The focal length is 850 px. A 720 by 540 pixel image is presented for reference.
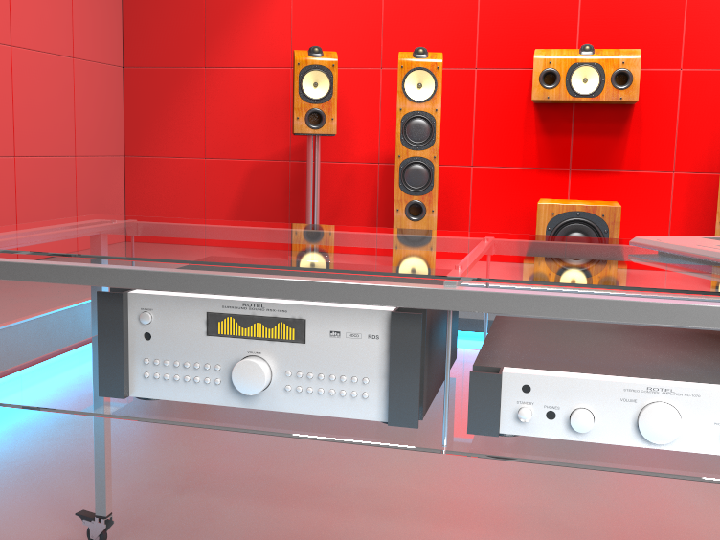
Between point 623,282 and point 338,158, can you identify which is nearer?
point 623,282

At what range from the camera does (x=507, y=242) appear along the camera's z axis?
1.34 m

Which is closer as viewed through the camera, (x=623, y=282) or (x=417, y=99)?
(x=623, y=282)

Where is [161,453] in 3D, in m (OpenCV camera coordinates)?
(-0.54, 0.50, 2.30)

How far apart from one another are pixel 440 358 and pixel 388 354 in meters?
0.18

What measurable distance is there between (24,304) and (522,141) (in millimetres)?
2543

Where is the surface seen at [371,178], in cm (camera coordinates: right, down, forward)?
(6, -49, 456)

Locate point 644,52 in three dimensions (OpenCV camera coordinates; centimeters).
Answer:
(140, -107, 415)

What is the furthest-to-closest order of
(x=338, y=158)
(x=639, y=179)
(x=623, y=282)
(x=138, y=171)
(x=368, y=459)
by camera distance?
1. (x=138, y=171)
2. (x=338, y=158)
3. (x=639, y=179)
4. (x=368, y=459)
5. (x=623, y=282)

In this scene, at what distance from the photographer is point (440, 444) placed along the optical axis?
102 centimetres

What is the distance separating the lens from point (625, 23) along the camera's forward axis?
415cm

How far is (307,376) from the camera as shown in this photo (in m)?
1.07

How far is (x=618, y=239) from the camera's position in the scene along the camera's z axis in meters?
1.42

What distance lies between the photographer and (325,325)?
106 centimetres

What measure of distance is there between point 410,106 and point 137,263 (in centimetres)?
151

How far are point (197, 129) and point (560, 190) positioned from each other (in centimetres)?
202

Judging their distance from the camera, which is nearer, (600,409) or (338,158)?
(600,409)

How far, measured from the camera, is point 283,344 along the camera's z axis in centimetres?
107

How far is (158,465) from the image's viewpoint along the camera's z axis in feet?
7.27

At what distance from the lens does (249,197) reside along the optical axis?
4744 millimetres

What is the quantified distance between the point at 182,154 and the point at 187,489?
3.04 m

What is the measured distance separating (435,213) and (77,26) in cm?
209

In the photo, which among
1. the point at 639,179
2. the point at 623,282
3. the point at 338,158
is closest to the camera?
the point at 623,282
